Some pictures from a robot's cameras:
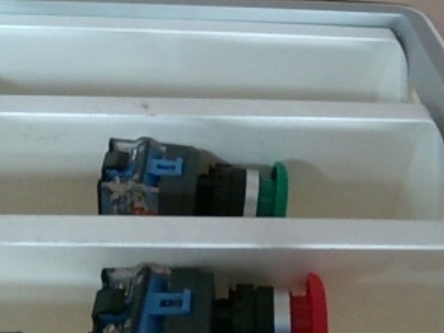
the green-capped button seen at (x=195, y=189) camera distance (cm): 23.9
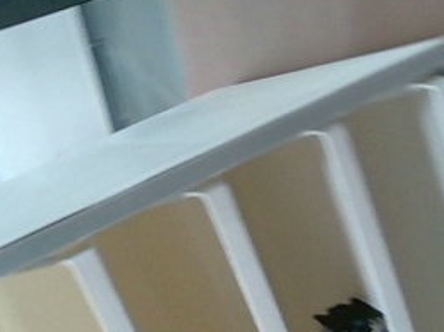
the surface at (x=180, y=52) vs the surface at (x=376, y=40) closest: surface at (x=376, y=40)
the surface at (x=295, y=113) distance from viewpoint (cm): 30.9
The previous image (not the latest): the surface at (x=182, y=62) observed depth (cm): 30.2
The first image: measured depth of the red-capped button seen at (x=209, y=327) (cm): 19.0
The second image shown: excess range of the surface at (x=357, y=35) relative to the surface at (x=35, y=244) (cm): 17.4
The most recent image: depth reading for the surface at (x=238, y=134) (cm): 30.1
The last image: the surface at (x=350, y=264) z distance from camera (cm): 37.0
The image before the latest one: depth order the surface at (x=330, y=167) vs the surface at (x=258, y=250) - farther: surface at (x=330, y=167)
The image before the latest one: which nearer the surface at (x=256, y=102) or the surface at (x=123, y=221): surface at (x=123, y=221)
